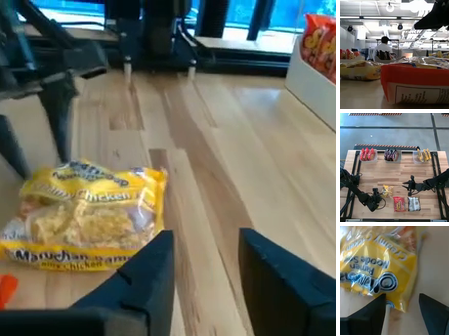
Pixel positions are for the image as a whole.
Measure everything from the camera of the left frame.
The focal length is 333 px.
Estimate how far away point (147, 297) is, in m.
0.062
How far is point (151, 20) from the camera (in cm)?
51.3
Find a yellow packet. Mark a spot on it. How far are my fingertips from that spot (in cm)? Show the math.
Where the fingertips would meet: at (209, 241), depth ≈ 10.9 cm
Yellow packet: at (86, 221), depth ≈ 24.4 cm
Ahead = object depth - fingertip depth = 24.4 - 10.9 = 13.5 cm
Right of the fingertips ≈ -7.8 cm
Down from the fingertips ≈ 0.8 cm
Straight-line distance = sqrt(ahead^2 + right^2 + down^2) = sqrt(13.5^2 + (-7.8)^2 + 0.8^2) = 15.6 cm
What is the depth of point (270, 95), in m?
0.555
